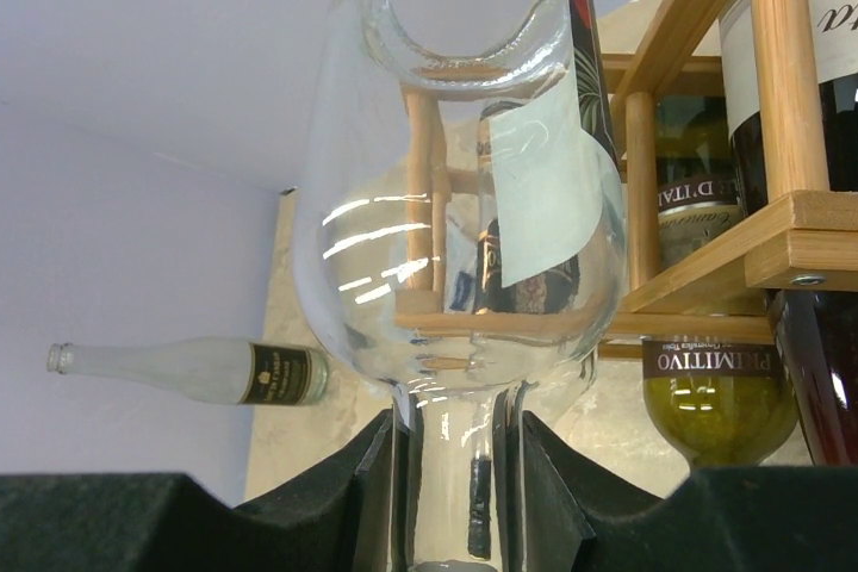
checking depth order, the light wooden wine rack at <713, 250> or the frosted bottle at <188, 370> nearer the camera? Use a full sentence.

The nearer to the camera, of the light wooden wine rack at <713, 250> and the frosted bottle at <188, 370>, is the light wooden wine rack.

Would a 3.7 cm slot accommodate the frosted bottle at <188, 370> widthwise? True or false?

False

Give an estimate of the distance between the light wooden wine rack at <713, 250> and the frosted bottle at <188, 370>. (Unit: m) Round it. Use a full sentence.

Between the light wooden wine rack at <713, 250> and the frosted bottle at <188, 370>, the distance is 0.60 m.

